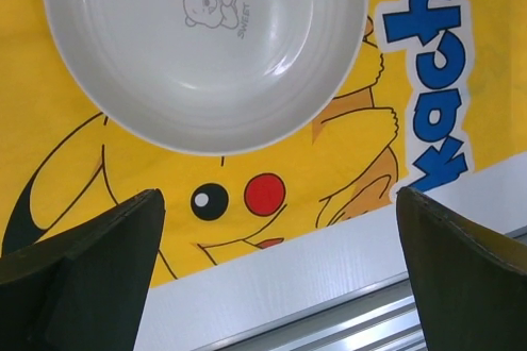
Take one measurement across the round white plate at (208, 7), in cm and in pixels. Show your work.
True size ≈ 19.7 cm
Opposite edges: (49, 21), (364, 21)
Size in pixels = 364 - 49 = 315 px
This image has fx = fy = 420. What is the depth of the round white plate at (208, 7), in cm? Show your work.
Distance from the camera = focal length * true size / size in pixels = 420 * 19.7 / 315 = 26.3 cm
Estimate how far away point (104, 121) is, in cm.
28.0
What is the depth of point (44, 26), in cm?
25.4
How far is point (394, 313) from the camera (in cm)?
41.3
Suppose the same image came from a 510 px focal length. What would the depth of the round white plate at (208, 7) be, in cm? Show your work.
Distance from the camera = focal length * true size / size in pixels = 510 * 19.7 / 315 = 31.9 cm
